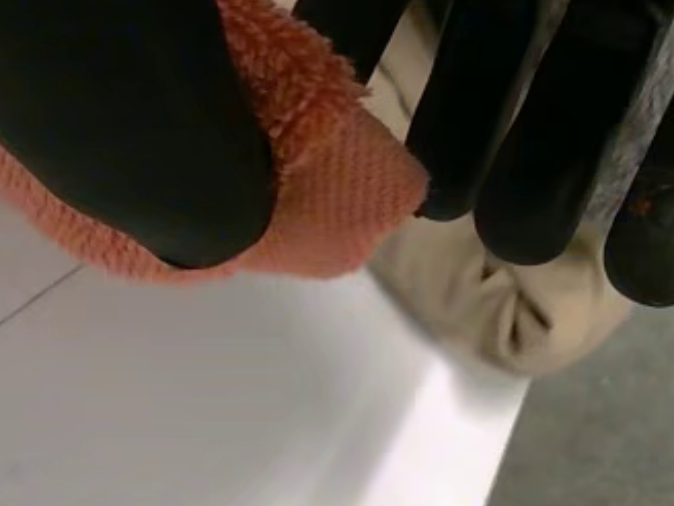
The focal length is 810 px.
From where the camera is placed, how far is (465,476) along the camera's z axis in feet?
0.782

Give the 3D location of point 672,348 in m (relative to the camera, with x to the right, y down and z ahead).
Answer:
(0.307, 0.087, 0.714)

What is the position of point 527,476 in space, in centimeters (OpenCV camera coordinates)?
(20.6, 24.1, 85.5)

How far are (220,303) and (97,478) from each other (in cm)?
5.4

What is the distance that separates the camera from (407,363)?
24.3 cm

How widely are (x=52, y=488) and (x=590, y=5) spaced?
129 mm

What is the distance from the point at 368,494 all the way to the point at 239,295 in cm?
6.2

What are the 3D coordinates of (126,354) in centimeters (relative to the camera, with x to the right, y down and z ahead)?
(-4.5, 2.2, 18.0)

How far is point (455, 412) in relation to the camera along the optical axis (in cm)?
24.6

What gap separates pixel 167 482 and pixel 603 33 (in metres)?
0.124

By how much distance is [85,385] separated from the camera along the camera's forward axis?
17.0 centimetres

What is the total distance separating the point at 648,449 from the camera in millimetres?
773

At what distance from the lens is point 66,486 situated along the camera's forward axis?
0.159m

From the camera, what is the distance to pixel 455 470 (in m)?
0.237

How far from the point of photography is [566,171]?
0.402ft

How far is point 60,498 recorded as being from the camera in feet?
0.516

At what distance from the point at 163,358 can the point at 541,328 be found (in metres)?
0.107

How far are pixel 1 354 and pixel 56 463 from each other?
24 millimetres
